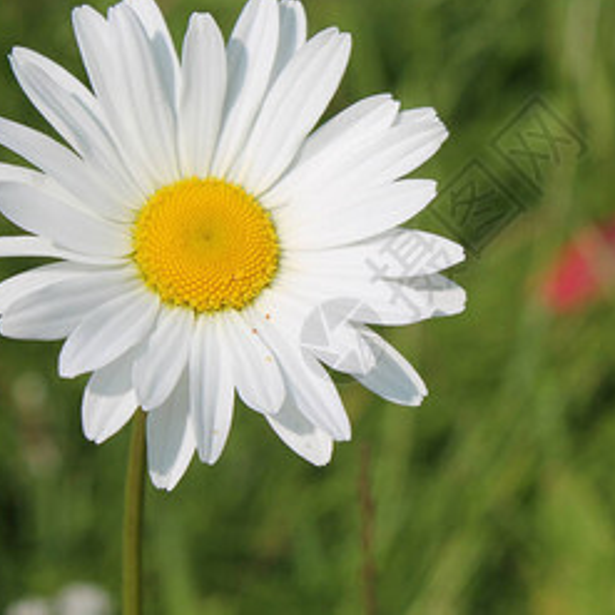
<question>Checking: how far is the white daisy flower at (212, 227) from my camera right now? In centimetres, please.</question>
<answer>about 18.7 cm</answer>
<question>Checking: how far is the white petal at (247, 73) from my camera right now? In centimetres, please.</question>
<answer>about 19.0 cm</answer>
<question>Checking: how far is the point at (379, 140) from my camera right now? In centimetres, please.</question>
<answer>about 18.8 cm</answer>
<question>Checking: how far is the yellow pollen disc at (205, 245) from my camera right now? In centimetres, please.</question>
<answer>about 18.2 cm</answer>
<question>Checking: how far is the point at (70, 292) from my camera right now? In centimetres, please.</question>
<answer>about 17.1 cm</answer>
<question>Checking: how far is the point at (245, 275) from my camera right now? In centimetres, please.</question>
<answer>about 18.7 cm</answer>
